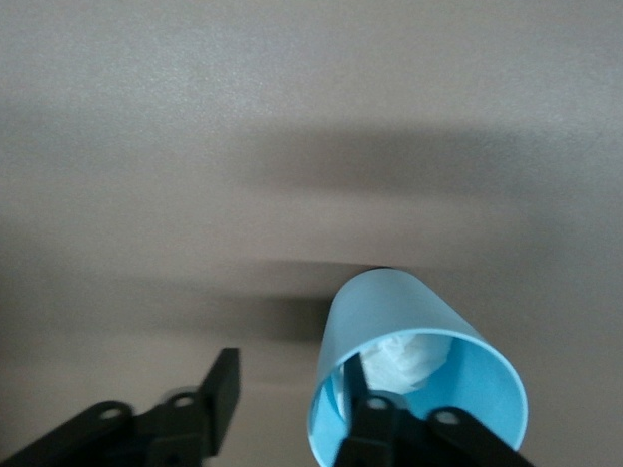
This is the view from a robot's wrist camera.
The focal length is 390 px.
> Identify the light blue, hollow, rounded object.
It is a light blue cup or similar open container.
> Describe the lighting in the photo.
Dim, with soft shadows
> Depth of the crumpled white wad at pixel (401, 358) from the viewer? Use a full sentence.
The camera is separated from the crumpled white wad at pixel (401, 358) by 18.4cm.
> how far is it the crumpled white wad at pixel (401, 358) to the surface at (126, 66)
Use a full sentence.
The straight-line distance between the crumpled white wad at pixel (401, 358) and the surface at (126, 66) is 18.8cm.
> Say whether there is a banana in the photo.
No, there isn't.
